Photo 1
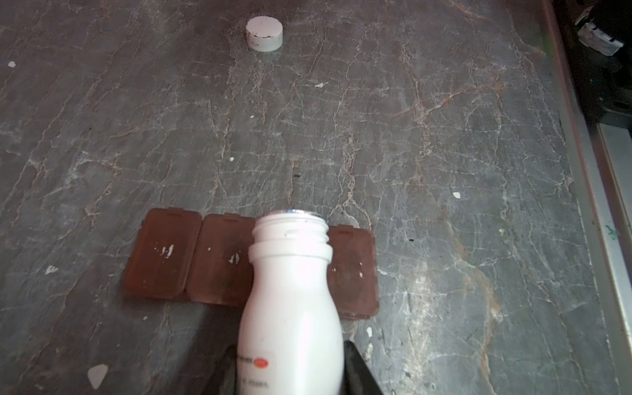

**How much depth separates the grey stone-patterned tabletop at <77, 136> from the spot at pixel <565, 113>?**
The depth of the spot at pixel <565, 113> exceeds that of the grey stone-patterned tabletop at <77, 136> by 66 millimetres.

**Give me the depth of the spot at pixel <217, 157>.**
From the viewpoint of this photo, the spot at pixel <217, 157> is 174 millimetres away.

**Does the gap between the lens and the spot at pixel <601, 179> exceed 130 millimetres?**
Yes.

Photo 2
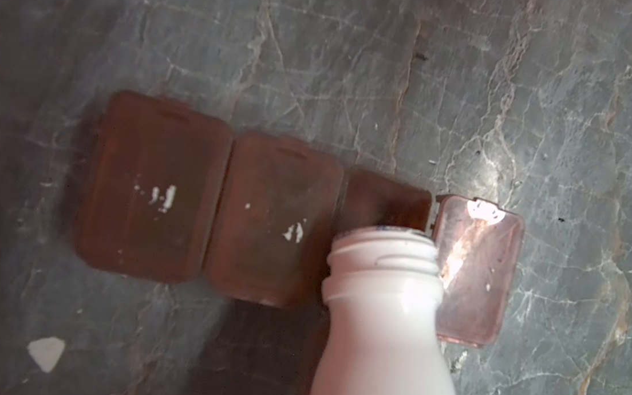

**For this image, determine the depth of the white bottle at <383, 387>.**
The depth of the white bottle at <383, 387> is 72 millimetres.

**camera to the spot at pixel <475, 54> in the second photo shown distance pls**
The estimated depth of the spot at pixel <475, 54> in the second photo shown from the camera is 134 millimetres.

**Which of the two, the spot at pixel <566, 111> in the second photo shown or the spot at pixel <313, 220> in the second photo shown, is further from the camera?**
Given the spot at pixel <566, 111> in the second photo shown and the spot at pixel <313, 220> in the second photo shown, the farther one from the lens is the spot at pixel <566, 111> in the second photo shown.

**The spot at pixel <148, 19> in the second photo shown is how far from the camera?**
The estimated depth of the spot at pixel <148, 19> in the second photo shown from the camera is 125 millimetres.

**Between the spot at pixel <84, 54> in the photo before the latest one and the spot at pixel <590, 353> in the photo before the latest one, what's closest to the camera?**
Of the spot at pixel <590, 353> in the photo before the latest one and the spot at pixel <84, 54> in the photo before the latest one, the one nearer the lens is the spot at pixel <590, 353> in the photo before the latest one.

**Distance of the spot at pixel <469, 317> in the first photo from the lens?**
The distance from the camera to the spot at pixel <469, 317> in the first photo is 145 millimetres.

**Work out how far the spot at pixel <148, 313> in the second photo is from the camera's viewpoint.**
The spot at pixel <148, 313> in the second photo is at a depth of 122 millimetres.

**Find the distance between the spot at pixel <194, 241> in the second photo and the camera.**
Looking through the camera, the spot at pixel <194, 241> in the second photo is about 101 millimetres away.

